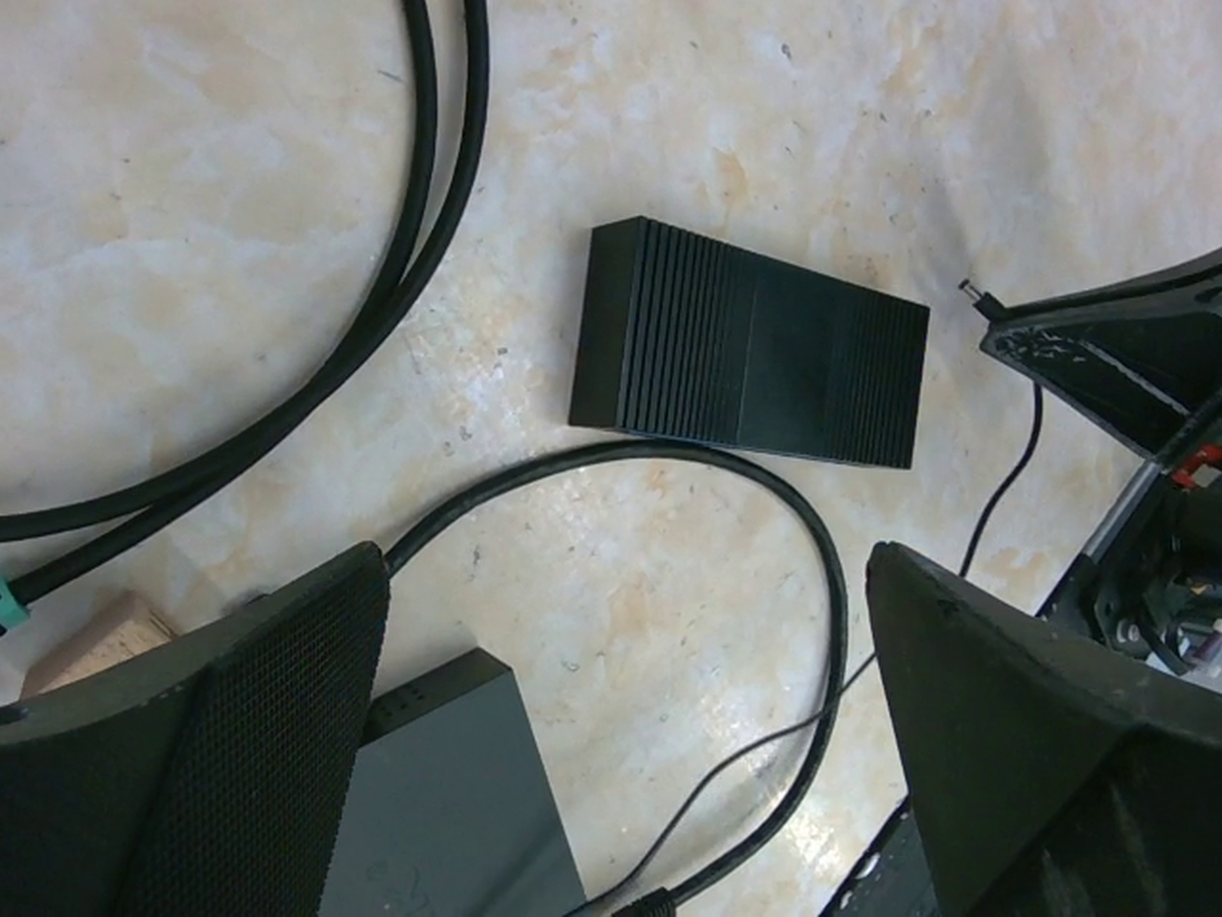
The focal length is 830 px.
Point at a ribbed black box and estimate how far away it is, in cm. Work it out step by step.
Location: (747, 354)
Edge pixels: (737, 448), (765, 257)
Apparent size = √((765 − 737)² + (448 − 257)²) = 193 px
True size ≈ 6.5 cm
Depth = focal length × true size ÷ apparent size = 830 × 6.5 ÷ 193 = 28.0 cm
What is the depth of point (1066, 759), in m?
0.08
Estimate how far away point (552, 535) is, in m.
0.27
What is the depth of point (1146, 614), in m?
0.46
